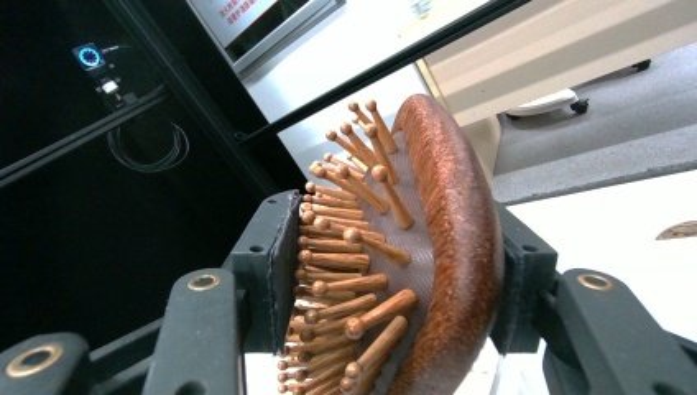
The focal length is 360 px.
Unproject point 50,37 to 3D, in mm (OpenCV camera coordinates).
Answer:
(-946, -509, 1129)

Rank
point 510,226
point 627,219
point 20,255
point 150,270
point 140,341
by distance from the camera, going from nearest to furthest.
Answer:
point 140,341 → point 510,226 → point 627,219 → point 20,255 → point 150,270

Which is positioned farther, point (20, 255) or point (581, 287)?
point (20, 255)

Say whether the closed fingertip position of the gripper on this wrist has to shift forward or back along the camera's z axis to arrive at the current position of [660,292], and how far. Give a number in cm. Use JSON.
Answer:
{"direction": "forward", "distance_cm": 9.4}

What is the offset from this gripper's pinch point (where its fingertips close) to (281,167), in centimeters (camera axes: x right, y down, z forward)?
(-28.1, -13.1, 136.9)

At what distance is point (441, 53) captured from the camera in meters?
1.206

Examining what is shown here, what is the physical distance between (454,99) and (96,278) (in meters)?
1.360

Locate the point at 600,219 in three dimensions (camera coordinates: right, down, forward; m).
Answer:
(0.211, 0.019, 0.296)

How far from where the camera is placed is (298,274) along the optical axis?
0.093 m

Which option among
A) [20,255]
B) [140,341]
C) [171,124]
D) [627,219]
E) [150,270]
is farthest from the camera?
[171,124]

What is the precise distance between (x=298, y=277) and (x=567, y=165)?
1493 mm

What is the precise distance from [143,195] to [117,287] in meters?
0.329

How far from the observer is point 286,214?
0.318 ft

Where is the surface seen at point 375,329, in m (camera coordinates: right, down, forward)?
(0.006, 0.031, 0.082)

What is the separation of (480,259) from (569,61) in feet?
4.217

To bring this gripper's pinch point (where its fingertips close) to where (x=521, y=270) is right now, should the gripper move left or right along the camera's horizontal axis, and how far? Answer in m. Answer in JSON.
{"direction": "right", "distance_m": 0.029}

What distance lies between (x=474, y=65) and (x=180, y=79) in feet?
3.421

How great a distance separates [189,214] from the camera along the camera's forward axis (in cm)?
140.2

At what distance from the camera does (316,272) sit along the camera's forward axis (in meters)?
0.093

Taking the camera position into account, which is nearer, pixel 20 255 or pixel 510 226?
pixel 510 226

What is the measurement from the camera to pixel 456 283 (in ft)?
0.211

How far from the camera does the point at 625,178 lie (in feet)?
3.688

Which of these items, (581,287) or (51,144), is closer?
(581,287)

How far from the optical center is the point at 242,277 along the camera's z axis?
78 millimetres

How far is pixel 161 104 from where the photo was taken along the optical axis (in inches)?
53.32

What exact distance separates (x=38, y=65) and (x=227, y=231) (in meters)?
0.819

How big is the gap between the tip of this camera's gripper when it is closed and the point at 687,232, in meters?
0.265
